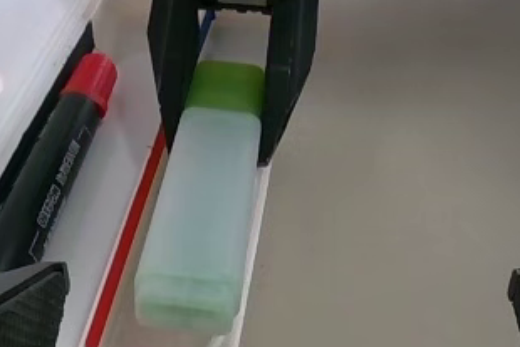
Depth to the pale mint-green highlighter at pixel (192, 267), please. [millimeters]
179

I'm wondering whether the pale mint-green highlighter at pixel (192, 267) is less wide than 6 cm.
yep

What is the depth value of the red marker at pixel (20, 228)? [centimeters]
21.3

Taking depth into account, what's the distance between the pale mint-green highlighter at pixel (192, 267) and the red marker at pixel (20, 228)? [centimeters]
6.8

